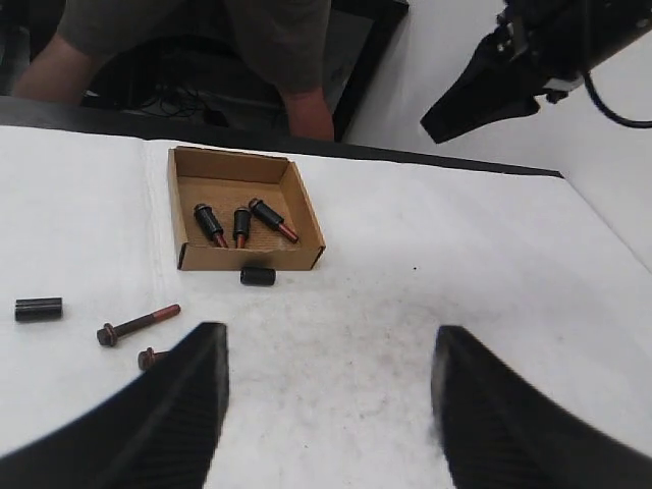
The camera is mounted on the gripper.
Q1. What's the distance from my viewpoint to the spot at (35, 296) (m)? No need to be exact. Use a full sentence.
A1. The spot at (35, 296) has a depth from the camera of 0.43 meters.

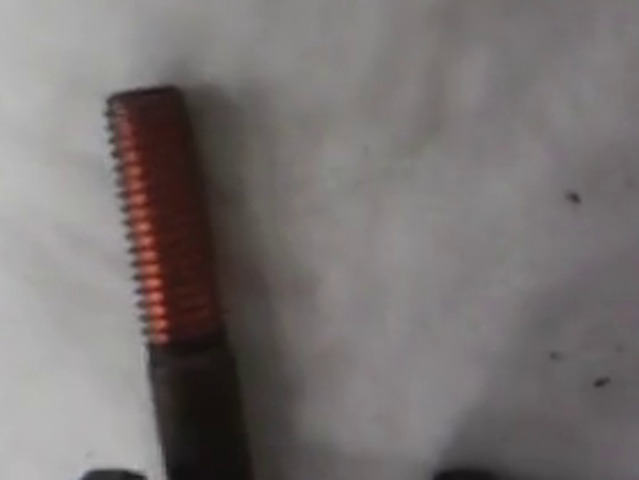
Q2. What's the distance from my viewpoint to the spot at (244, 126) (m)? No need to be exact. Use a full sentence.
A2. The spot at (244, 126) has a depth from the camera of 0.11 meters.

